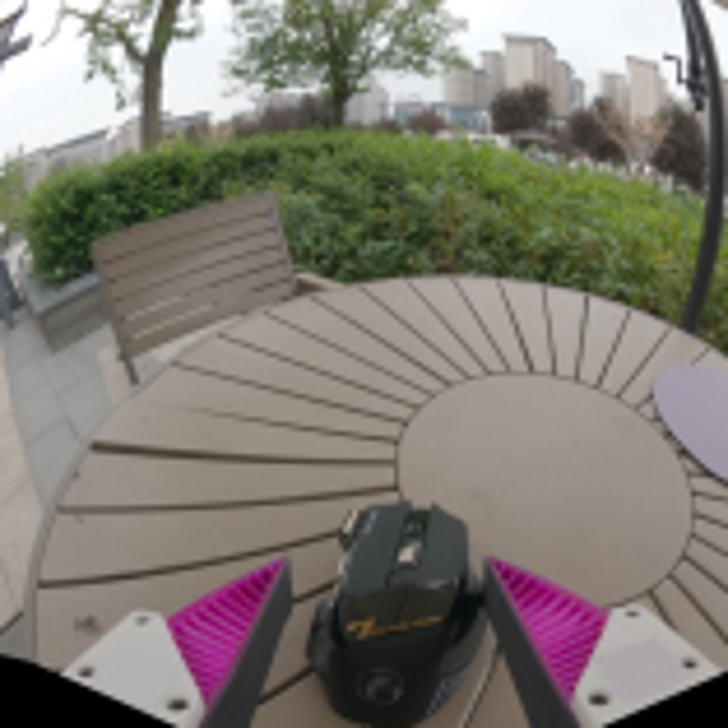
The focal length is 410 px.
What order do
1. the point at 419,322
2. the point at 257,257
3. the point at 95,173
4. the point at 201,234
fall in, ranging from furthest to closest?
1. the point at 95,173
2. the point at 257,257
3. the point at 201,234
4. the point at 419,322

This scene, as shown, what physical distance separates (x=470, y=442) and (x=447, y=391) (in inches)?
2.74

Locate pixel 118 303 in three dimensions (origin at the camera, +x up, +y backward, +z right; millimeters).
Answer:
(151, -788, -555)

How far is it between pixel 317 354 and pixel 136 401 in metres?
0.20

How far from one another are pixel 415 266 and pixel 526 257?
592mm

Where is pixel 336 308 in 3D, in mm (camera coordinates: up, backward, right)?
(74, -530, -37)

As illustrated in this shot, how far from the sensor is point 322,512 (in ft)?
0.81

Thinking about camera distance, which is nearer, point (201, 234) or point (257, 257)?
point (201, 234)

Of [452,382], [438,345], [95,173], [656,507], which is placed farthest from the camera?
[95,173]

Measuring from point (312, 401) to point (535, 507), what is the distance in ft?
0.67

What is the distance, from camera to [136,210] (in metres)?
2.67

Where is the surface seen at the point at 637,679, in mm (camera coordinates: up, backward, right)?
(-70, -53, 62)

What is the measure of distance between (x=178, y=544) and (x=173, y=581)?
0.03 m

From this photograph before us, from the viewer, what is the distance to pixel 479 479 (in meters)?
0.27

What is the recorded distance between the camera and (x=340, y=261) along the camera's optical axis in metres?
2.40

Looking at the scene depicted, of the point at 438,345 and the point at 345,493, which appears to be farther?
the point at 438,345

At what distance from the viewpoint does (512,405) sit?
338 mm

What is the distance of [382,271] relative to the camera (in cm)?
220.6

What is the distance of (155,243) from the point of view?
0.83m

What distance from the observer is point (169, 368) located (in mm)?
416

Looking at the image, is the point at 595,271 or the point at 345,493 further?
the point at 595,271

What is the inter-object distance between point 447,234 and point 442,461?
1840 millimetres

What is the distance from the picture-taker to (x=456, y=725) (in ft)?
0.41
